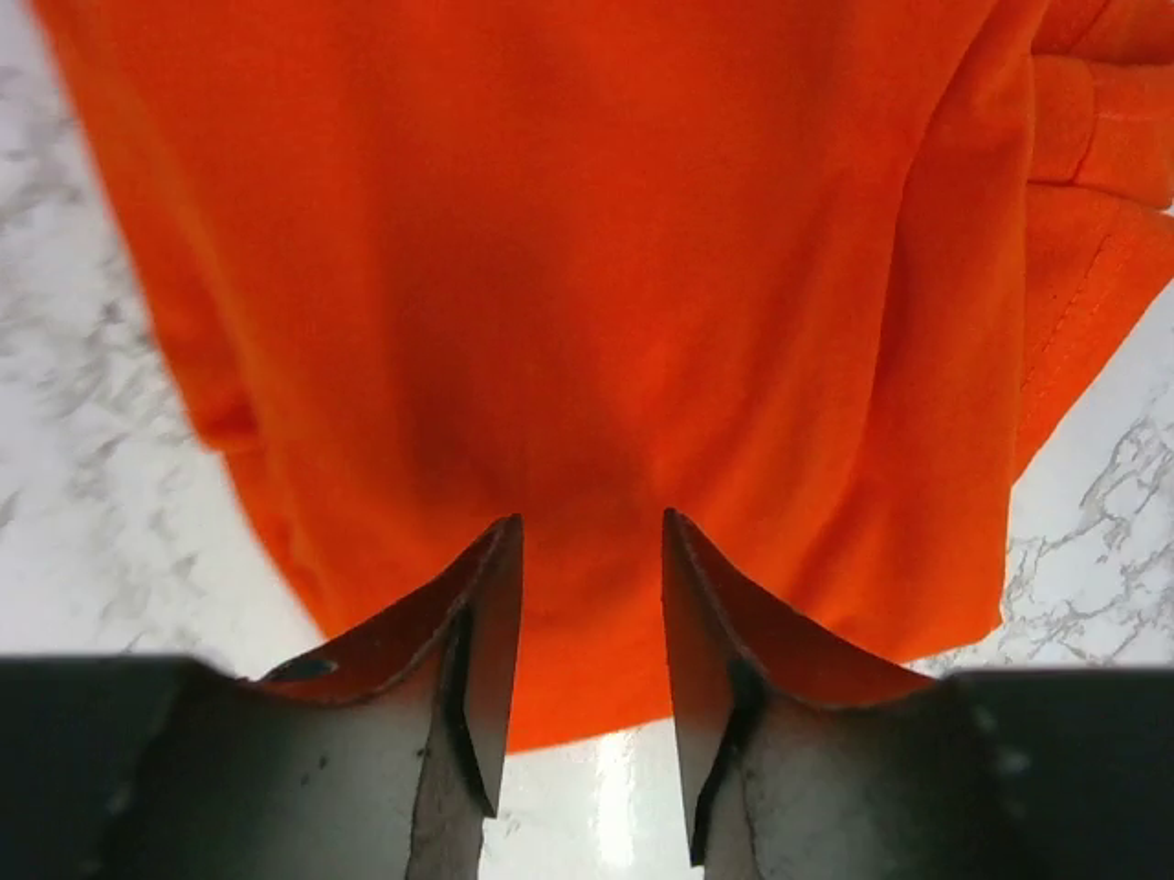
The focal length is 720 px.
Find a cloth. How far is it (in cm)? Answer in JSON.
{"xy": [776, 270], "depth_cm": 15.5}
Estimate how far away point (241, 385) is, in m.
0.150
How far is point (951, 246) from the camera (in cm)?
15.7
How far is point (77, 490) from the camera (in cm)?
16.7
